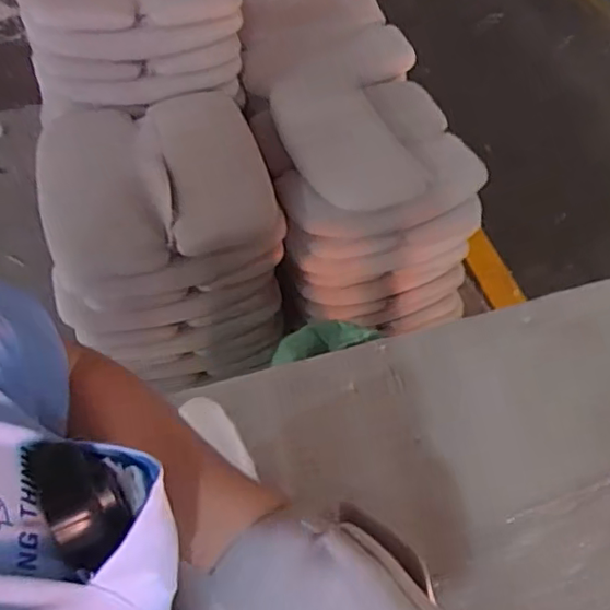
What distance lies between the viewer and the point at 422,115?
1.507 m

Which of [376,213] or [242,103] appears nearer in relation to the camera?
[376,213]

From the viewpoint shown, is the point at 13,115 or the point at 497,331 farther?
the point at 13,115

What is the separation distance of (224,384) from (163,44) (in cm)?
81.5

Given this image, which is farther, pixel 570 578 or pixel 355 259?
pixel 355 259

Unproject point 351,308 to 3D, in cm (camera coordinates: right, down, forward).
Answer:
(11.0, 0.9, 151.7)

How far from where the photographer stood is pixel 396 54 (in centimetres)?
157.9

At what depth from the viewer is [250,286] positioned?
1307mm

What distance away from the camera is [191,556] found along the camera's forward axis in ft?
1.380

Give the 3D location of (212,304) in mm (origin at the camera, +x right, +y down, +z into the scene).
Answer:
(-188, -1, 1300)

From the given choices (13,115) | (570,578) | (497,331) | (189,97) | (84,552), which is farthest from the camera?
(13,115)

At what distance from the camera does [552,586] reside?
71.8cm

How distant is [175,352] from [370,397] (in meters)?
0.624

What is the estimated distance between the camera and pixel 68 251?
1201mm

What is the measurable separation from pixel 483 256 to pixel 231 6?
3.911 feet

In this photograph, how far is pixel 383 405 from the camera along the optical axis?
0.842m

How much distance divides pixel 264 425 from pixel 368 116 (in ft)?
3.134

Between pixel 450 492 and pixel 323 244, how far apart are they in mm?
681

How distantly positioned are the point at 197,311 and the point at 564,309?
2.293ft

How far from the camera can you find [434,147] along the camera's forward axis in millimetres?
1488

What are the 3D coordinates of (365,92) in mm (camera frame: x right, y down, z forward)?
(147, -515, 1548)

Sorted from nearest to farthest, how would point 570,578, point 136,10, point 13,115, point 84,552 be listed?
point 84,552, point 570,578, point 136,10, point 13,115

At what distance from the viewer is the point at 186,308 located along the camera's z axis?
1279mm
